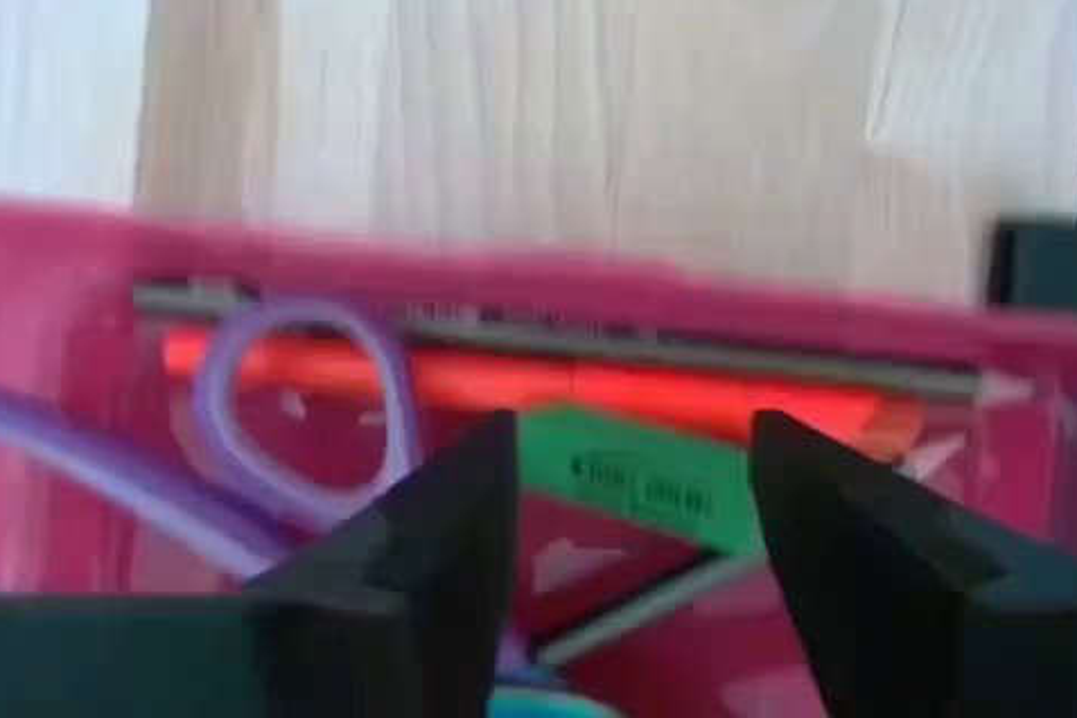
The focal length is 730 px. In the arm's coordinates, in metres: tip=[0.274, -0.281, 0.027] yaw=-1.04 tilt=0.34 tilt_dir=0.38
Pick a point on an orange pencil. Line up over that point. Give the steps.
Orange pencil: at (590, 384)
Going straight down, the gripper lands at: (621, 421)
Gap right in the picture ≈ -0.005 m
Gap up in the picture ≈ 0.006 m
Picture right, in the arm's axes = (cos(yaw), sin(yaw)) = (cos(-1.04), sin(-1.04)) = (0.506, -0.862)
Picture up, in the arm's axes = (-sin(yaw), cos(yaw)) = (0.862, 0.506)
Move = gap right · picture right + gap up · picture up = -0.005 · (0.506, -0.862) + 0.006 · (0.862, 0.506) = (0.003, 0.007) m
Goal = tip + move = (0.274, -0.281) + (0.003, 0.007) = (0.277, -0.274) m
Length of the move = √(0.003² + 0.007²) = 0.008 m
Already lined up (within 0.02 m)? 0.008 < 0.02, so yes
